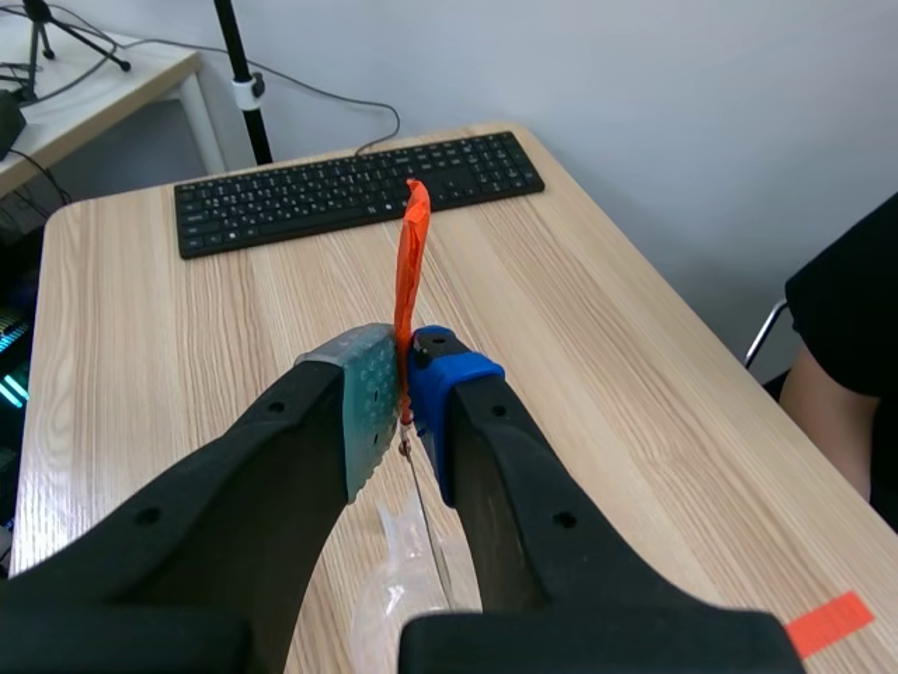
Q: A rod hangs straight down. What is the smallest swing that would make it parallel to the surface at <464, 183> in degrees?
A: 87
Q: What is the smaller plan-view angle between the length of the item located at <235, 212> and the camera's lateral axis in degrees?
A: 18
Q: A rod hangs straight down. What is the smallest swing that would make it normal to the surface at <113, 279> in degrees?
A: 0
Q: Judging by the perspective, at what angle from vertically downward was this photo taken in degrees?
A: 40
